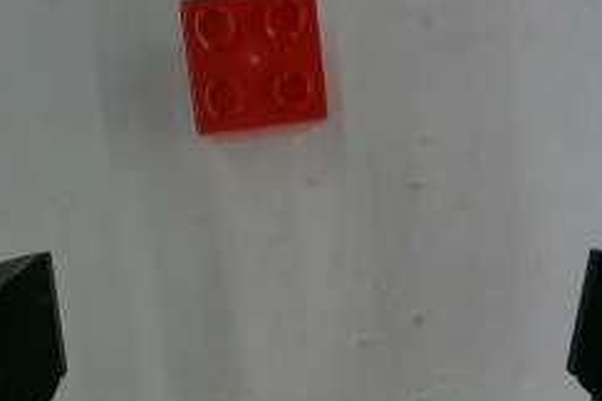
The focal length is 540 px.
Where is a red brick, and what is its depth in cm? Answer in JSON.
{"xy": [253, 60], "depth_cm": 12.0}
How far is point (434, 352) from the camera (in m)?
0.165
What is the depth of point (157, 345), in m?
0.162
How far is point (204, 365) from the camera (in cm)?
16.3
